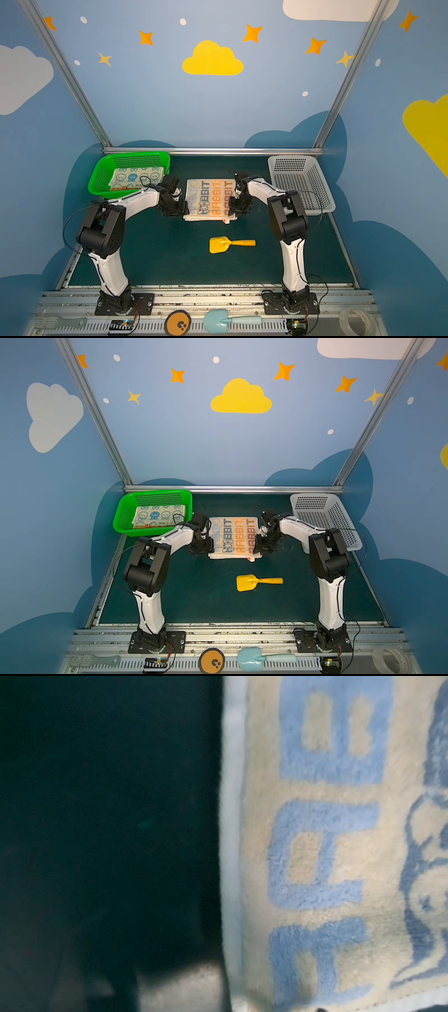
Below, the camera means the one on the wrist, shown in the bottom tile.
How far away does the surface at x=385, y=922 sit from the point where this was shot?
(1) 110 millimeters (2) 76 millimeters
1
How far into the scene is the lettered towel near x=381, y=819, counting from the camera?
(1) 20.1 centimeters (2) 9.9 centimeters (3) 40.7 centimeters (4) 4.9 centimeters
2
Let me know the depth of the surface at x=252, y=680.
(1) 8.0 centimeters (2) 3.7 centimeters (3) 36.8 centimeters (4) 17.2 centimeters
1
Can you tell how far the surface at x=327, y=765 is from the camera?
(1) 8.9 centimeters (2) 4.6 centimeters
1
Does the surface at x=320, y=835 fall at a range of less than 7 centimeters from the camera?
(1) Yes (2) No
2
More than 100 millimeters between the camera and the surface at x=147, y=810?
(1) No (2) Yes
1
